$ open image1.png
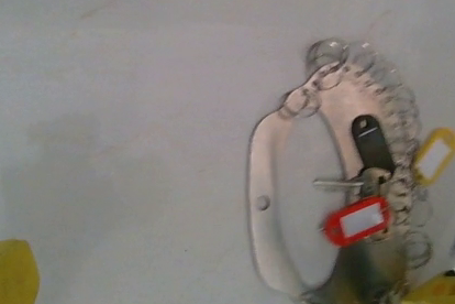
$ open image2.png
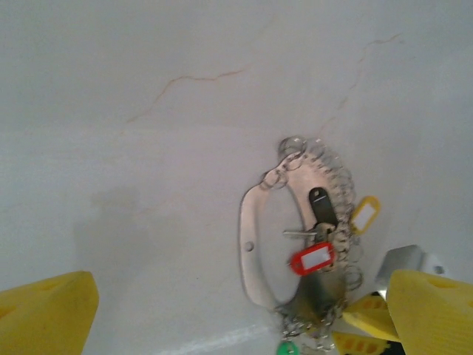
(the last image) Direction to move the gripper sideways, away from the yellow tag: left.
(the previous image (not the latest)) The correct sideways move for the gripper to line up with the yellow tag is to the right.
